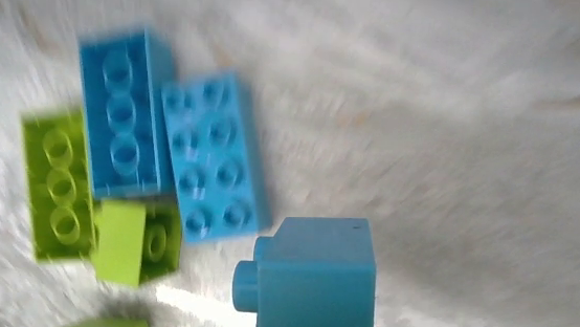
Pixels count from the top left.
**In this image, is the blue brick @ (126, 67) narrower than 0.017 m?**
nope

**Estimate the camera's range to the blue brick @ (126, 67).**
0.163 m

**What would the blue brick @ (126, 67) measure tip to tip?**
0.064 m

